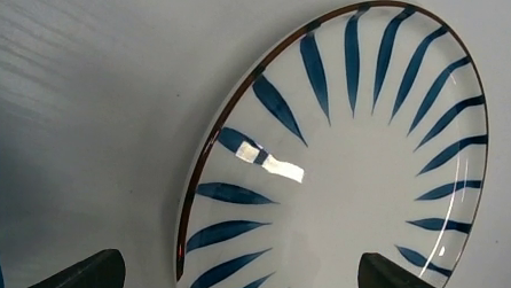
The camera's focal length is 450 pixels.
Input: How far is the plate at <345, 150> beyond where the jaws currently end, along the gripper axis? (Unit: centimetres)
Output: Along the gripper's pointing direction, the plate at <345, 150> lies ahead of the fingertips by 7.6 centimetres.
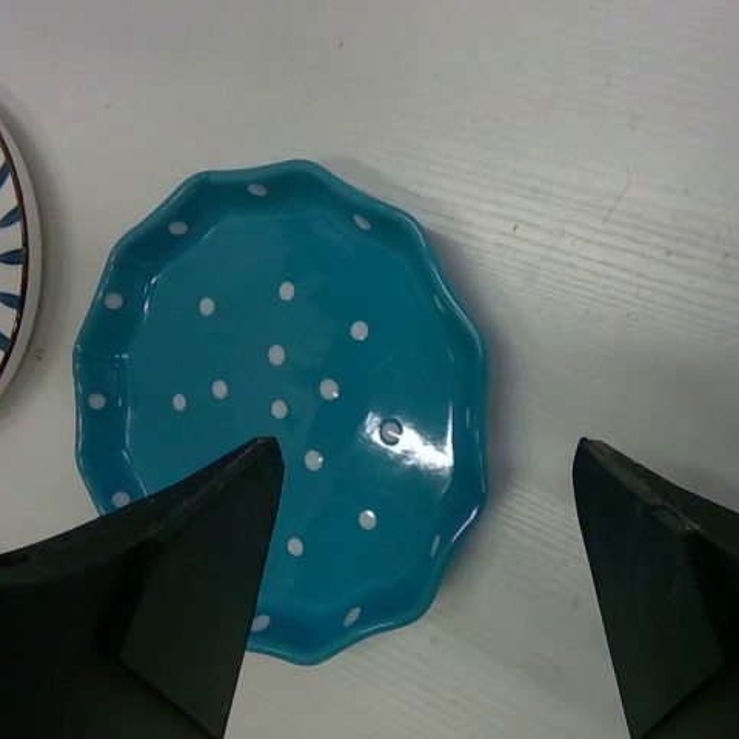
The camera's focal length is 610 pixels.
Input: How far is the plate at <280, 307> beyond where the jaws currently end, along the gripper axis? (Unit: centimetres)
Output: Along the gripper's pointing direction, the plate at <280, 307> lies ahead of the fingertips by 9.8 centimetres.
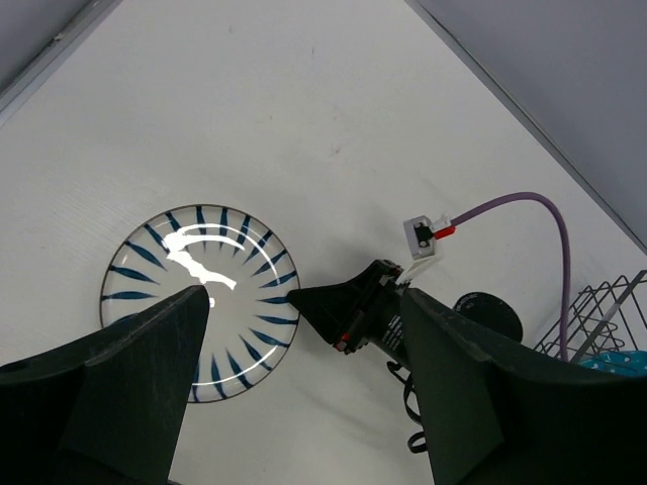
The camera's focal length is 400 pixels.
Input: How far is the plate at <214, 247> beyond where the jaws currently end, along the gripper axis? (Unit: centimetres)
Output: Along the gripper's pointing direction, the plate at <214, 247> lies ahead of the fingertips by 18.7 centimetres.
